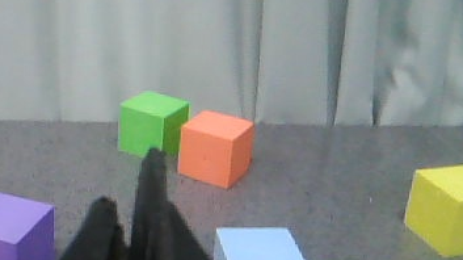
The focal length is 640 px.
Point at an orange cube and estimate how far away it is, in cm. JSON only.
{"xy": [215, 141], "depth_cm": 67.9}
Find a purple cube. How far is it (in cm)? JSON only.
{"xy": [3, 239], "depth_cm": 48.9}
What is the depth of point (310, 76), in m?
0.838
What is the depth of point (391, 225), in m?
0.642
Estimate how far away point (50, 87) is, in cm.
83.6
